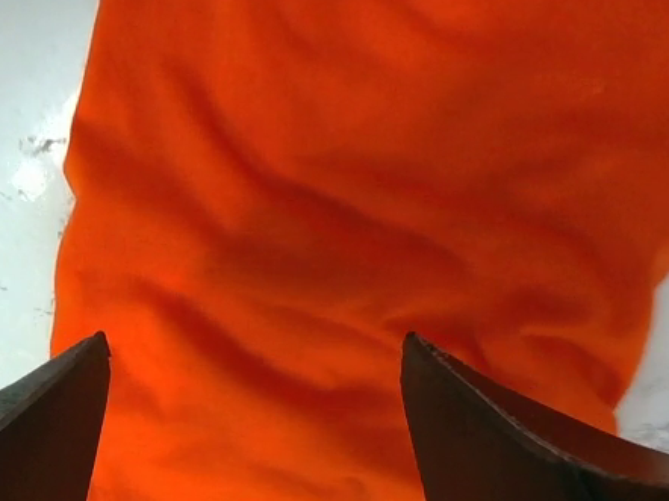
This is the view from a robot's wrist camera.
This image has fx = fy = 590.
Would the gripper still be short of the orange cloth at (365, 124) after advancing 30 mm in the direction it points? Return a boolean.
true
How far sideways must you move the gripper to be aligned with the orange cloth (millimetres)?
31 mm to the right
